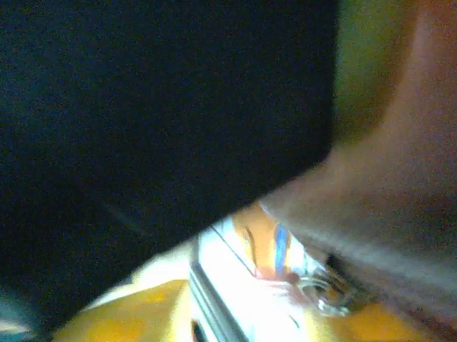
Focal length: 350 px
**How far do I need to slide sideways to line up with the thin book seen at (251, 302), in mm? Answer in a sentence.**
The left/right displacement of the thin book seen at (251, 302) relative to the tool tip is 15 mm to the right.

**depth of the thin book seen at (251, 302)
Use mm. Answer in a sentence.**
From the viewpoint of this photo, the thin book seen at (251, 302) is 437 mm away.

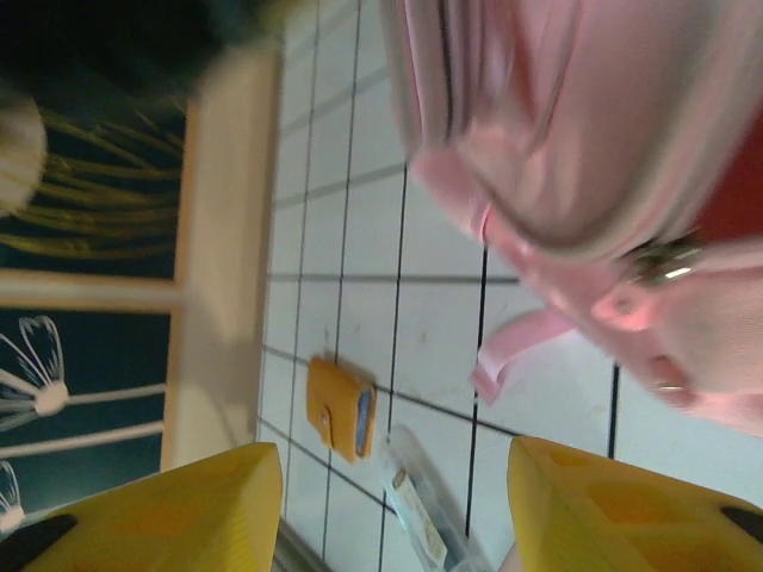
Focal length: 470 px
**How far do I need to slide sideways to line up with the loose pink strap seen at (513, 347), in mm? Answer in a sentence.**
The left/right displacement of the loose pink strap seen at (513, 347) relative to the tool tip is 84 mm to the right.

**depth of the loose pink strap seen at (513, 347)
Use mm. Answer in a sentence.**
From the viewpoint of this photo, the loose pink strap seen at (513, 347) is 308 mm away.

